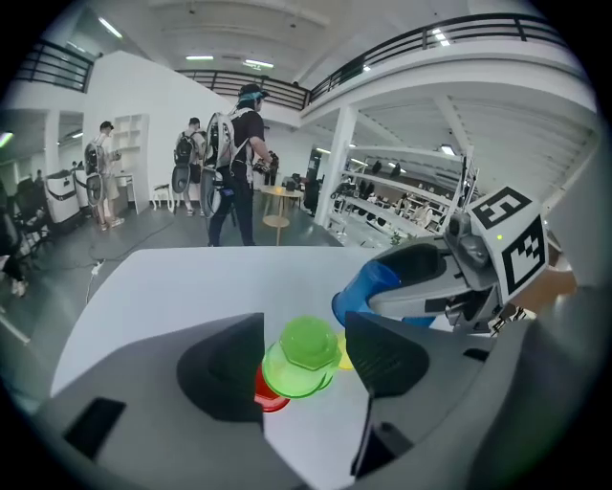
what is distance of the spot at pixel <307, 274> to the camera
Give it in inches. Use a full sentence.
Along the camera's viewing axis, the spot at pixel <307, 274> is 17.3 in out.
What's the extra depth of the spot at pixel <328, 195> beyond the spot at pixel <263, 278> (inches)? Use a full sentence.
The extra depth of the spot at pixel <328, 195> over the spot at pixel <263, 278> is 109.7 in.
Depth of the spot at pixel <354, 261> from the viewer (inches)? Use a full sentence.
Along the camera's viewing axis, the spot at pixel <354, 261> is 22.0 in out.
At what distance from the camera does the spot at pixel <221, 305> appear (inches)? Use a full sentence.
The distance between the lens and the spot at pixel <221, 305> is 11.1 in.
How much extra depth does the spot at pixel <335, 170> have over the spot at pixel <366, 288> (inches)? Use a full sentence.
The spot at pixel <335, 170> is farther from the camera than the spot at pixel <366, 288> by 109.8 in.
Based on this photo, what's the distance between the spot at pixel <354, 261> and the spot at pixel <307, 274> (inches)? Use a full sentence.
The segment joining the spot at pixel <354, 261> and the spot at pixel <307, 274> has a length of 8.9 in.
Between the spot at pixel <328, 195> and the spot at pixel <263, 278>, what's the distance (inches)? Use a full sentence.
The actual distance between the spot at pixel <328, 195> and the spot at pixel <263, 278> is close to 121.8 in.
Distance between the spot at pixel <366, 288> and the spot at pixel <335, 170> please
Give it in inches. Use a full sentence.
The Euclidean distance from the spot at pixel <366, 288> to the spot at pixel <335, 170> measures 129.3 in.
